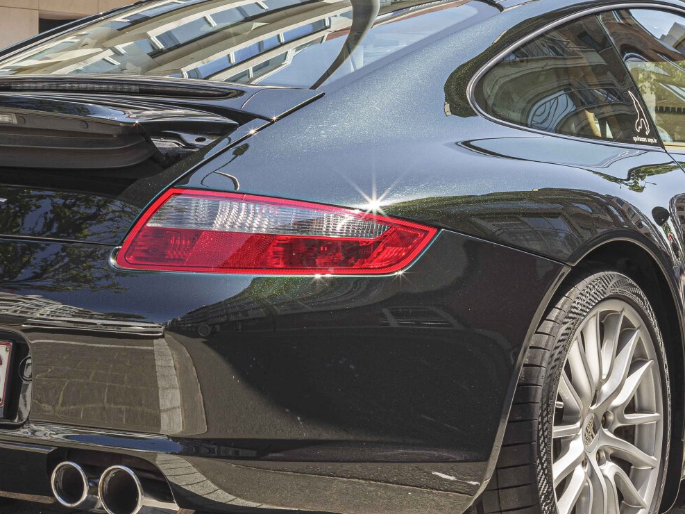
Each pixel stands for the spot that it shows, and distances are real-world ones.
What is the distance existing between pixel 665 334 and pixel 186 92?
1.40 meters

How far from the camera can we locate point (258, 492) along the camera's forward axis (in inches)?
153

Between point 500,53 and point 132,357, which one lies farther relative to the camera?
point 500,53

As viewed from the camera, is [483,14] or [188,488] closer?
[188,488]

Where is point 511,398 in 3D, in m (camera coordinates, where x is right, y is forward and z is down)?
(0.36, 4.13, 0.30)

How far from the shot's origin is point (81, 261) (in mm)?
3863

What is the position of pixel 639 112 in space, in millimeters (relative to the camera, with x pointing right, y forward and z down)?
(769, 4984, -374)

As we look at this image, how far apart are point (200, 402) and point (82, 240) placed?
42cm

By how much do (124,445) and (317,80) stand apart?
0.96 m

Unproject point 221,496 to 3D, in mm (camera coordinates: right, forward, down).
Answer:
(-242, 3851, 481)

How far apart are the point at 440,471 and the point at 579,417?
0.53 meters

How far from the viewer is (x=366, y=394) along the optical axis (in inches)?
154

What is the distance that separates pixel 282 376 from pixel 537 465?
685mm

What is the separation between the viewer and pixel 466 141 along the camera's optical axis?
14.0ft

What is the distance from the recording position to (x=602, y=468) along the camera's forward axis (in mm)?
4523

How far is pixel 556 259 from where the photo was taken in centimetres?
426

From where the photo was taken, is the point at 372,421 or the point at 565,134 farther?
the point at 565,134

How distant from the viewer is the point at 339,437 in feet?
12.8

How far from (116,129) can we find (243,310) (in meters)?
0.45

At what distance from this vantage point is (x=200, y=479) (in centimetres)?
382

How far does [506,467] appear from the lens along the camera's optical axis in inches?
164
